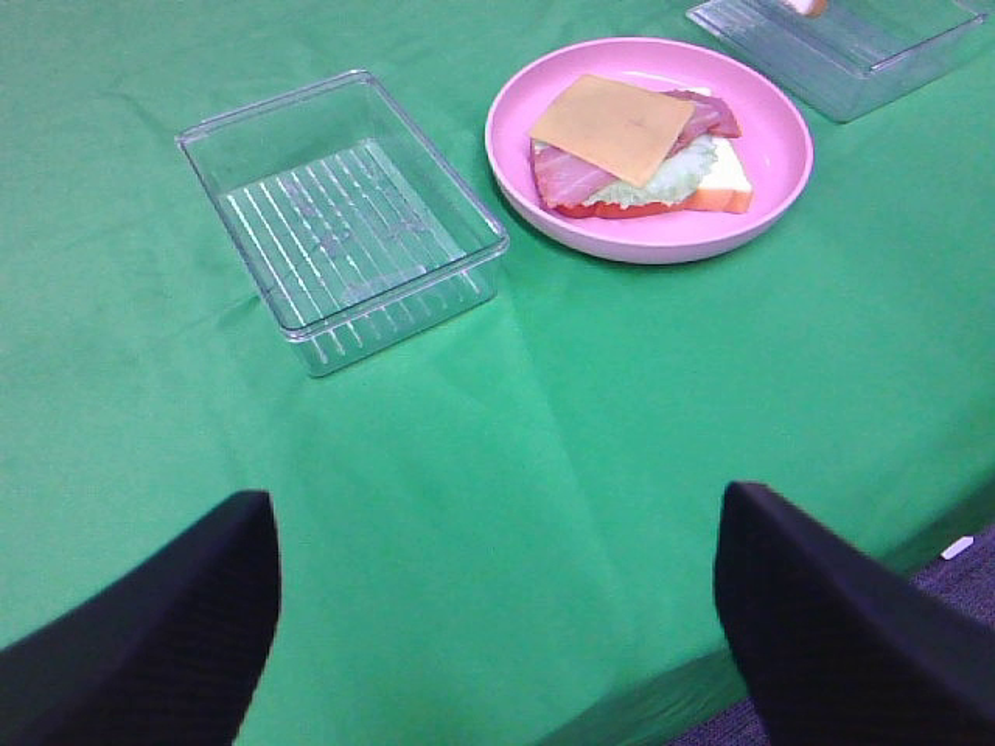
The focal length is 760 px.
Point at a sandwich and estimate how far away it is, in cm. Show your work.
Position in the image: (619, 148)
Edges: (530, 146), (733, 146)
Apparent span = 733 - 530 = 203 px
Actual span ≈ 13.3 cm
Depth = focal length * actual span / apparent span = 760 * 13.3 / 203 = 49.8 cm
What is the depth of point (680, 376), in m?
0.423
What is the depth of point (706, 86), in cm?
55.6
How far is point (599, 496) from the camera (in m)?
0.381
